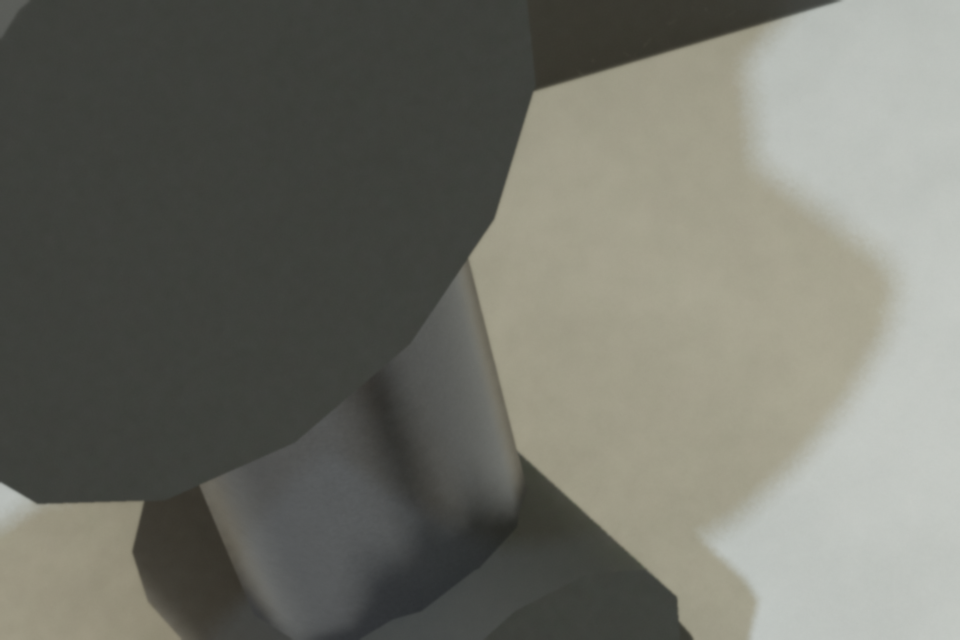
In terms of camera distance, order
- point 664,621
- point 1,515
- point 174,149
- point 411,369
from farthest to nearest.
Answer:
point 1,515, point 664,621, point 411,369, point 174,149

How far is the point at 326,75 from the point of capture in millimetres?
287

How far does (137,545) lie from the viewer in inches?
22.99

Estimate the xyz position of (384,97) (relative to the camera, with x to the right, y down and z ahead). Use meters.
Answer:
(-0.011, -0.026, 0.295)

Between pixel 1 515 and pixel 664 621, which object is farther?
pixel 1 515

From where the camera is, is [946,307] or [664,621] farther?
[946,307]

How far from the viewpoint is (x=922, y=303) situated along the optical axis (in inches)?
28.73

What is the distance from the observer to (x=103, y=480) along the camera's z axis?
0.988 feet

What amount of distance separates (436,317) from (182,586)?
126 mm

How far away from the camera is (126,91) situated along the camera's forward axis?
0.881 ft

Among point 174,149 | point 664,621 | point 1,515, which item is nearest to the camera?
point 174,149

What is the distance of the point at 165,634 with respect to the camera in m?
0.739

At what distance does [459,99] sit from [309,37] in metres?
0.028

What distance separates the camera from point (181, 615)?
579 mm

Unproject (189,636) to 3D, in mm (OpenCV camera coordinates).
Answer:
(-66, 72, 583)

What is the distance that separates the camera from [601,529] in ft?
1.831

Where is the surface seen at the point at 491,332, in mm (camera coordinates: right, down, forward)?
(3, 4, 766)

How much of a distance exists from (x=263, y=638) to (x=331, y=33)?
0.946 ft

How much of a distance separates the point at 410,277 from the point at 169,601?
11.06 inches

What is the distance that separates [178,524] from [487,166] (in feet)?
0.894

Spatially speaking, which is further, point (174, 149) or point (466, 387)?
point (466, 387)

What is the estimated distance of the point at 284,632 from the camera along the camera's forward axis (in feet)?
1.787

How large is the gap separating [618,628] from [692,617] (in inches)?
5.67
